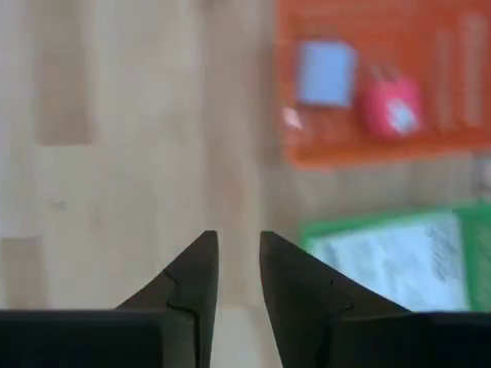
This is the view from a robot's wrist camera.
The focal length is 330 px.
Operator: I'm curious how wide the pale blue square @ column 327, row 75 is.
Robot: It measures about 0.046 meters.
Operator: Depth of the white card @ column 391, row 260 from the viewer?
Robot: Around 0.254 meters.
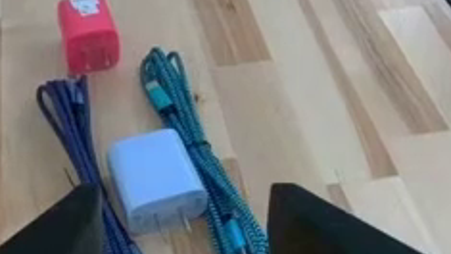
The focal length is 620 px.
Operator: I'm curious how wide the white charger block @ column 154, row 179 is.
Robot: It measures about 0.043 meters.
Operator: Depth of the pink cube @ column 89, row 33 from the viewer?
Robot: Around 0.385 meters.
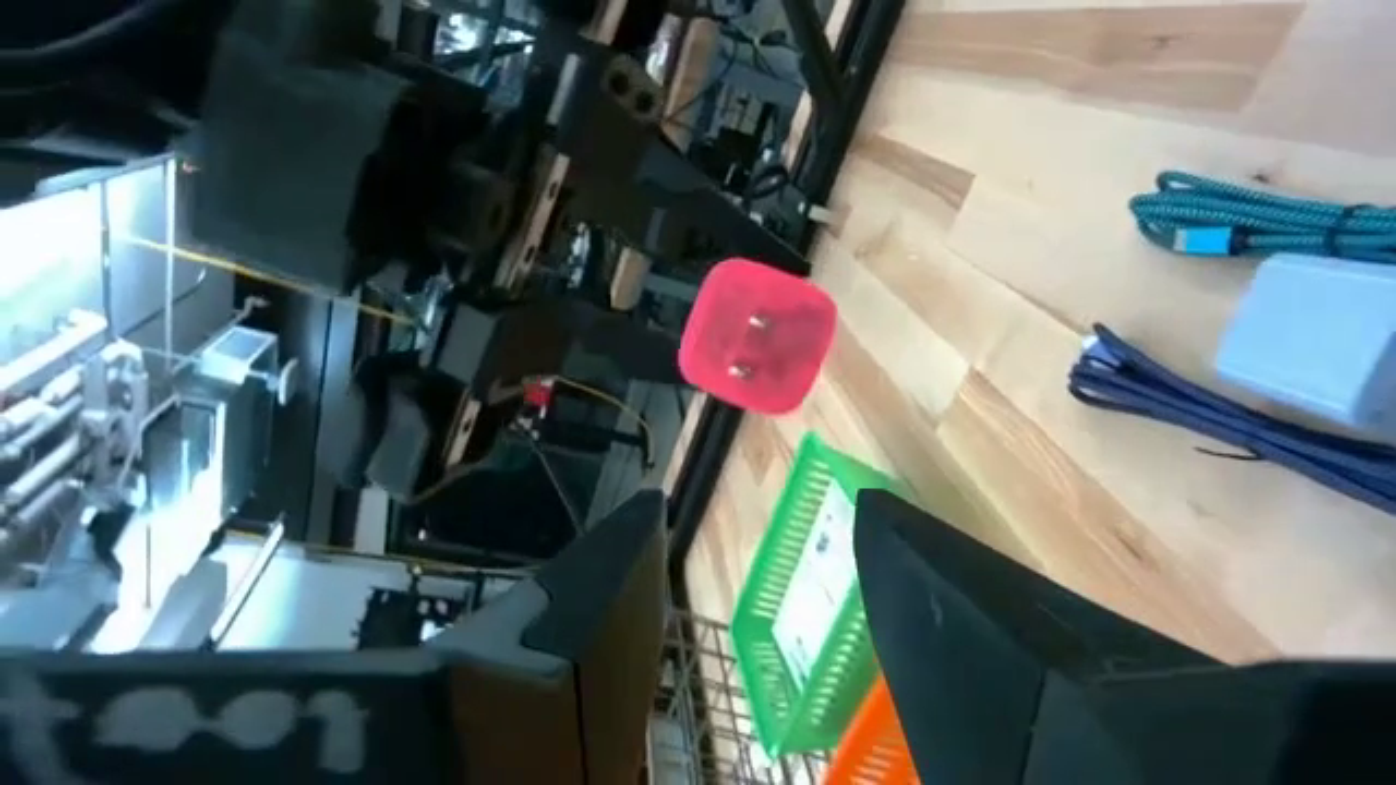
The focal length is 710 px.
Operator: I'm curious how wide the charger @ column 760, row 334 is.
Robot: It measures about 0.035 meters.
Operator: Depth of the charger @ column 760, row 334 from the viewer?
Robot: Around 0.173 meters.
